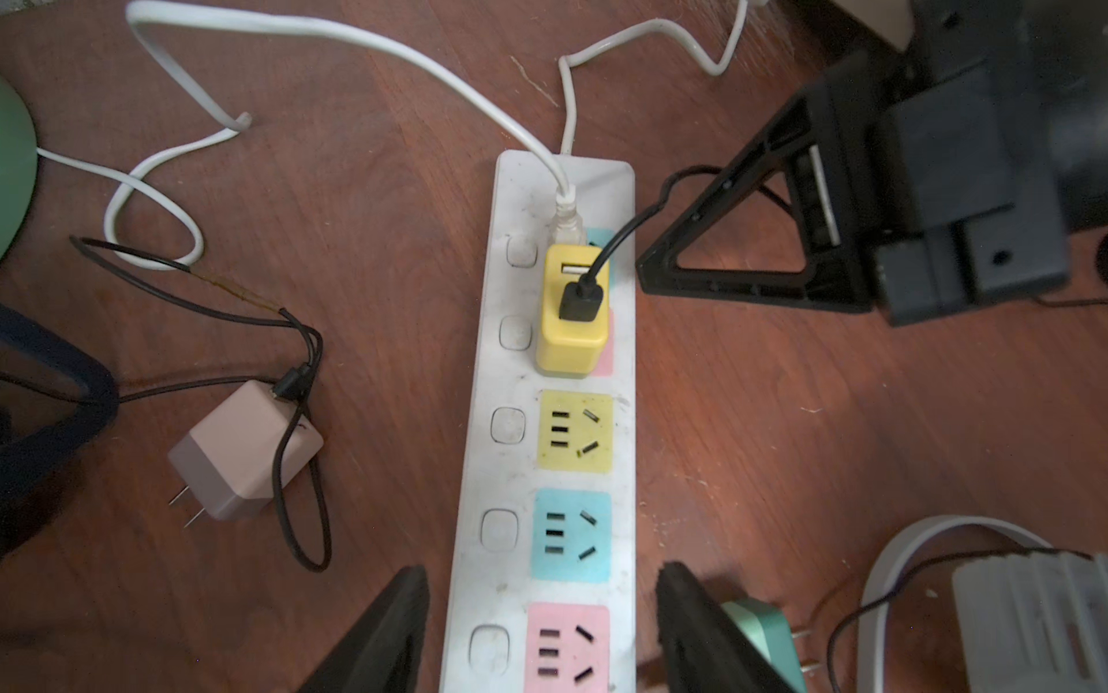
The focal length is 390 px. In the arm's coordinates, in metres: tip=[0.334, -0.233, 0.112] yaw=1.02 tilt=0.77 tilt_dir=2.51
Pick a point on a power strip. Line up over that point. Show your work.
Power strip: at (507, 474)
Going straight down, the gripper lands at: (536, 527)
Offset right in the picture ~ -0.013 m
Offset up in the picture ~ 0.020 m
Picture right, in the arm's axes = (cos(yaw), sin(yaw)) = (cos(1.02), sin(1.02)) = (0.523, 0.852)
Picture up, in the arm's axes = (-sin(yaw), cos(yaw)) = (-0.852, 0.523)
Move = offset right * picture right + offset up * picture up = -0.013 * (0.523, 0.852) + 0.020 * (-0.852, 0.523) = (-0.024, -0.001) m
Goal = tip + move = (0.334, -0.233) + (-0.024, -0.001) = (0.310, -0.234) m
Length of the move = sqrt((-0.024)**2 + (-0.001)**2) = 0.024 m
Already lined up (within 0.02 m)? 0.024 >= 0.02, so no
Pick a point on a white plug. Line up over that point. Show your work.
White plug: at (566, 216)
Going straight down, the gripper lands at: (536, 527)
Offset right in the picture ~ 0.012 m
Offset up in the picture ~ 0.124 m
Picture right, in the arm's axes = (cos(yaw), sin(yaw)) = (cos(1.02), sin(1.02)) = (0.523, 0.852)
Picture up, in the arm's axes = (-sin(yaw), cos(yaw)) = (-0.852, 0.523)
Move = offset right * picture right + offset up * picture up = 0.012 * (0.523, 0.852) + 0.124 * (-0.852, 0.523) = (-0.099, 0.075) m
Goal = tip + move = (0.334, -0.233) + (-0.099, 0.075) = (0.235, -0.158) m
Length of the move = sqrt((-0.099)**2 + 0.075**2) = 0.124 m
Already lined up (within 0.02 m)? 0.124 >= 0.02, so no
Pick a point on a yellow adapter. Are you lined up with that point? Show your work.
Yellow adapter: at (572, 324)
Going straight down, the gripper lands at: (536, 527)
Offset right in the picture ~ 0.013 m
Offset up in the picture ~ 0.075 m
Picture right, in the arm's axes = (cos(yaw), sin(yaw)) = (cos(1.02), sin(1.02)) = (0.523, 0.852)
Picture up, in the arm's axes = (-sin(yaw), cos(yaw)) = (-0.852, 0.523)
Move = offset right * picture right + offset up * picture up = 0.013 * (0.523, 0.852) + 0.075 * (-0.852, 0.523) = (-0.057, 0.050) m
Goal = tip + move = (0.334, -0.233) + (-0.057, 0.050) = (0.277, -0.183) m
Length of the move = sqrt((-0.057)**2 + 0.050**2) = 0.076 m
Lined up (within 0.02 m)? 0.076 >= 0.02, so no
